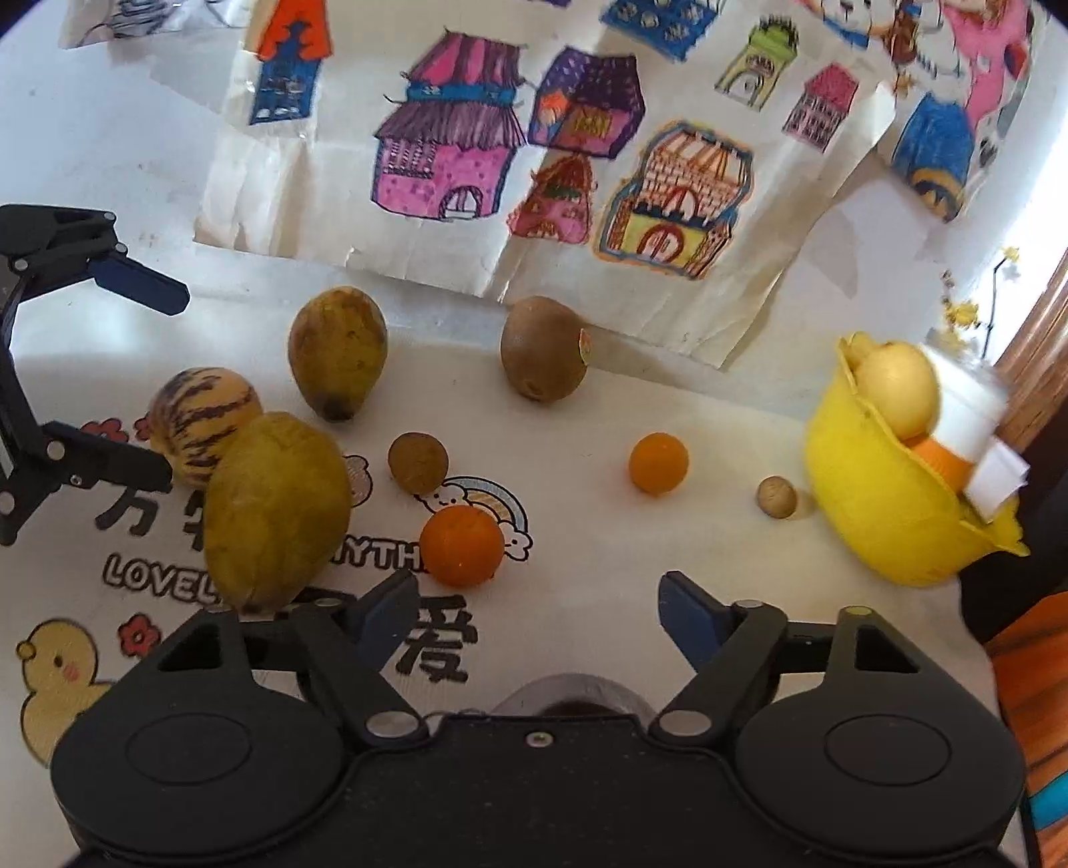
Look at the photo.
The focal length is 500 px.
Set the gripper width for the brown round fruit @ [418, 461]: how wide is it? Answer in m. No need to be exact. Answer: That'd be about 0.03 m.
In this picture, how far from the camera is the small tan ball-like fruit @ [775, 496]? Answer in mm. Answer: It's roughly 296 mm from the lens.
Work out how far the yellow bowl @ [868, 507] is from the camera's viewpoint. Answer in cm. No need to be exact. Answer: About 27 cm.
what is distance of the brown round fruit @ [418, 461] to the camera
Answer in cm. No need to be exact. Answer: 21 cm.
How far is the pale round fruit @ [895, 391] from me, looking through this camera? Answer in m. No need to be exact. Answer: I'd estimate 0.23 m.
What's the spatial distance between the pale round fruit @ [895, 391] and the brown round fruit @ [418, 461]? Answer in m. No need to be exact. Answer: Just about 0.26 m.
